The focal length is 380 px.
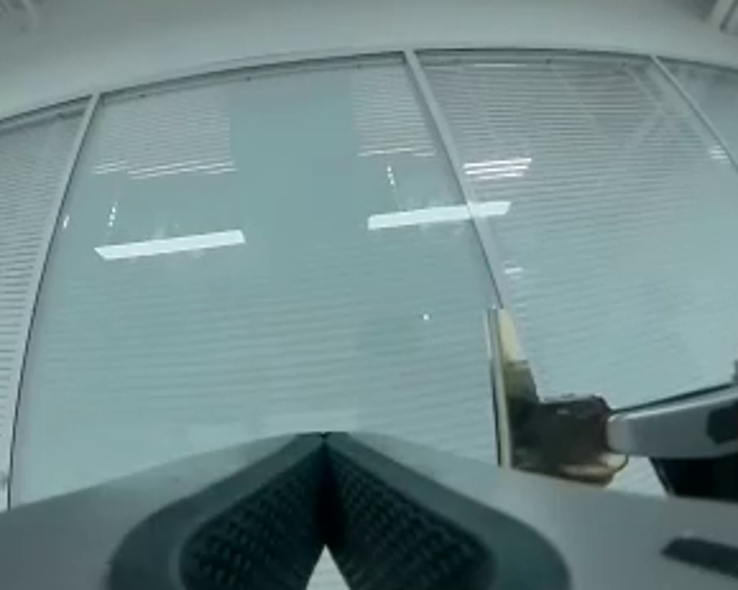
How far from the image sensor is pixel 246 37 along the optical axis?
3.727 feet

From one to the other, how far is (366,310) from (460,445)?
319 millimetres

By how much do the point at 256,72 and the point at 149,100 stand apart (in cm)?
37.2

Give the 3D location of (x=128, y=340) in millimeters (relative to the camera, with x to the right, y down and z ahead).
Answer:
(-511, 113, 738)

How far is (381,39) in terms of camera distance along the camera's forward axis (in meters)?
1.149

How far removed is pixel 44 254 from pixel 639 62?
7.107 ft

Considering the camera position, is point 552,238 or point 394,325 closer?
point 394,325

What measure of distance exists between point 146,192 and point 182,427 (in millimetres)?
611

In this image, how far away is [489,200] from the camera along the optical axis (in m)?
0.926

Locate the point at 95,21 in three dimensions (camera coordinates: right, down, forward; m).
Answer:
(-1.224, -1.226, 1.208)

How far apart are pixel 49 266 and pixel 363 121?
93.8 cm

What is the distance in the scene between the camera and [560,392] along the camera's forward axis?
751 mm

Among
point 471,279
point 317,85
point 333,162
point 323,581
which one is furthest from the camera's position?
point 317,85

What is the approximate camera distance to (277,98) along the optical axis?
103.5cm

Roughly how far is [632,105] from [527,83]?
0.399 m

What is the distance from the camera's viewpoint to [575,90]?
1.132 meters

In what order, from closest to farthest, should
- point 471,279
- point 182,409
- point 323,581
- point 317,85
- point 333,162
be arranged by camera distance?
point 323,581 < point 182,409 < point 471,279 < point 333,162 < point 317,85

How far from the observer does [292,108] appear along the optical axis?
40.12 inches

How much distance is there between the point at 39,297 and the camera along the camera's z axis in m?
0.747

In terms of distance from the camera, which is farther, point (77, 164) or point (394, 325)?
point (77, 164)

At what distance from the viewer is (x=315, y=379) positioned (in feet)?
2.432

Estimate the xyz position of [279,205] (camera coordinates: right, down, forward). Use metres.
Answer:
(-0.214, -0.214, 0.890)

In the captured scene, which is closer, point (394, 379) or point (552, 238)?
point (394, 379)
